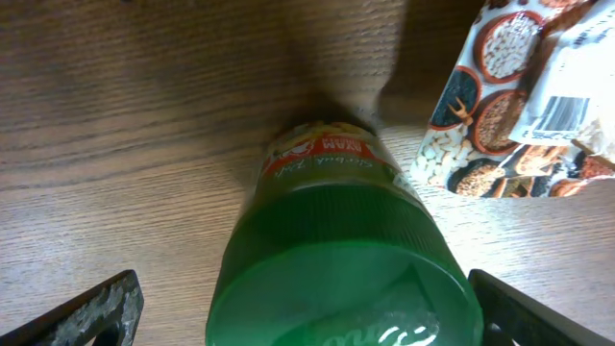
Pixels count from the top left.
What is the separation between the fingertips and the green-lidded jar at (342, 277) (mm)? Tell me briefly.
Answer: Around 33 millimeters to the green-lidded jar at (342, 277).
